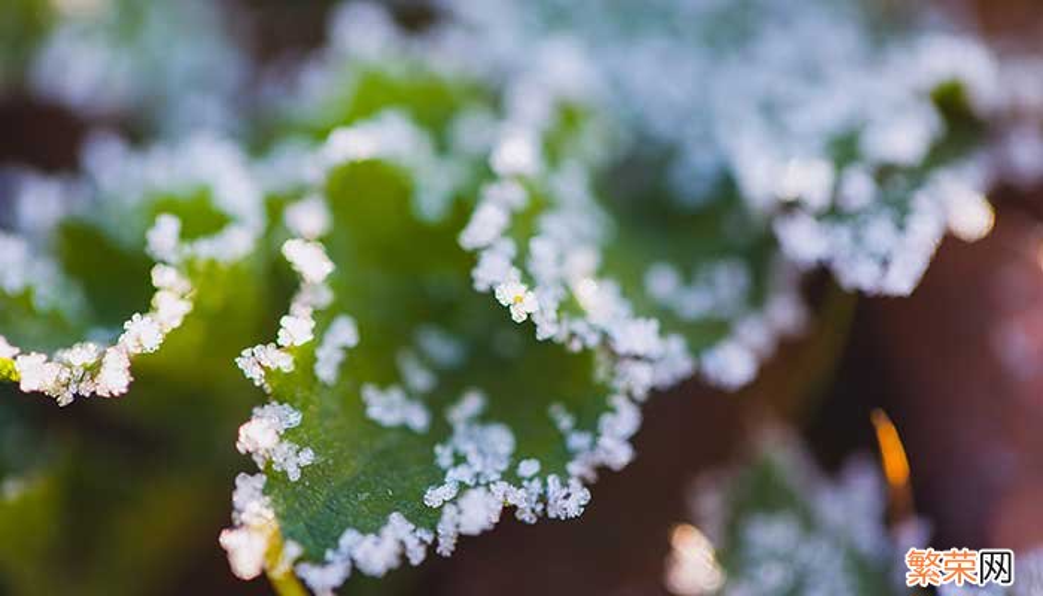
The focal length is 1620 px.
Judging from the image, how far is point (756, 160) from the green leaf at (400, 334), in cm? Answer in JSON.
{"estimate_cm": 2.2}

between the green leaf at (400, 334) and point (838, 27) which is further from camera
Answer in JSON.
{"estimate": "point (838, 27)"}

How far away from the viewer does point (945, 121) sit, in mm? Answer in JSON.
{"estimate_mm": 90}

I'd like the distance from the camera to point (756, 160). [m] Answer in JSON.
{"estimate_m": 0.089}

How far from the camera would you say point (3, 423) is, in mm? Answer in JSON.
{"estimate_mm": 89}

